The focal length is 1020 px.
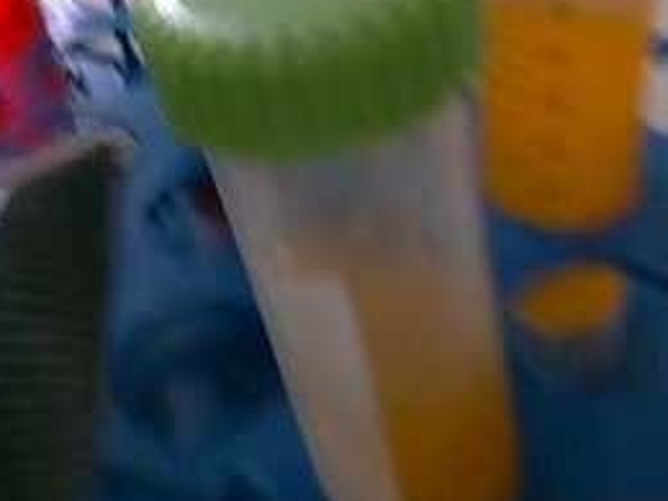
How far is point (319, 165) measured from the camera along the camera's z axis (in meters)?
0.10

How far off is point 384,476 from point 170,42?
0.07 m

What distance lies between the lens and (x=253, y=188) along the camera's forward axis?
0.10 metres

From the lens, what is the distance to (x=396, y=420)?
0.419ft

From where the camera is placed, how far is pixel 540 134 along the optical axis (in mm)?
164

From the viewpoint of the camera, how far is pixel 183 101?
95 mm

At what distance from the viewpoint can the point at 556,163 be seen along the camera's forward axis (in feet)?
0.55

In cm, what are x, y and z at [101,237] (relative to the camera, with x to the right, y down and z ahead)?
(-2.2, -0.1, 9.8)

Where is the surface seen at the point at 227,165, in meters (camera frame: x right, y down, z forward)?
(-0.011, -0.009, 0.103)

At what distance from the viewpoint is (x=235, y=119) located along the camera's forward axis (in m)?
0.09

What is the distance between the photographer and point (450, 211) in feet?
0.37

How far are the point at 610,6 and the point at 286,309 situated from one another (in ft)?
0.23

